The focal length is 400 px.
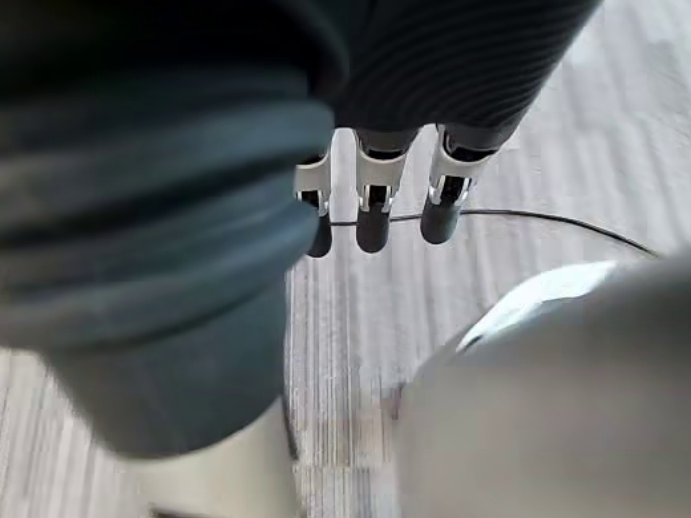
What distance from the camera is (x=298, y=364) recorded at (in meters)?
0.642

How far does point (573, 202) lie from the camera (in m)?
0.565

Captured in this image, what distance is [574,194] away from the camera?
568 mm

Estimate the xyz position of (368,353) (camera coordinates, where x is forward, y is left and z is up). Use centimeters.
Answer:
(60.3, -3.6, -14.5)

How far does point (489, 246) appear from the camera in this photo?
0.588m

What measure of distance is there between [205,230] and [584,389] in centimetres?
17.4

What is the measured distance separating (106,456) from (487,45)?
89.9 cm

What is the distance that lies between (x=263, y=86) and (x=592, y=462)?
0.185 m

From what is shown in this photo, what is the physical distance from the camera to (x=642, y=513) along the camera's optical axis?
142 millimetres

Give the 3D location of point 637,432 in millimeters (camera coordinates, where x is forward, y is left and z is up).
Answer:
(144, -106, -63)

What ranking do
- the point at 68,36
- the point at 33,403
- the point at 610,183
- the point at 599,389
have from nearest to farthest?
1. the point at 68,36
2. the point at 599,389
3. the point at 610,183
4. the point at 33,403

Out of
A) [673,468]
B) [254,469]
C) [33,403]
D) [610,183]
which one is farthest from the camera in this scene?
[33,403]

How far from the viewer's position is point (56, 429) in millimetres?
791

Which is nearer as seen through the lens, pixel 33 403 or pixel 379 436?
pixel 379 436

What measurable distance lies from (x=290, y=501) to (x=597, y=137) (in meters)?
0.658

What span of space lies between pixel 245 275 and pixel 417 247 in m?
0.584

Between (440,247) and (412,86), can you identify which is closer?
(412,86)

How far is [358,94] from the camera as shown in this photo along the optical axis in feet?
0.259

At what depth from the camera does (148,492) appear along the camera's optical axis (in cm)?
6.0

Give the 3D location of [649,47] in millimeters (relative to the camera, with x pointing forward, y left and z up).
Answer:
(589, -432, 301)

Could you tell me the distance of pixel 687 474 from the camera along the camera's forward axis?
5.15 inches

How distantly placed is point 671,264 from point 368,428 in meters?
0.491

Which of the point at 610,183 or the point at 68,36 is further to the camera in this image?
the point at 610,183
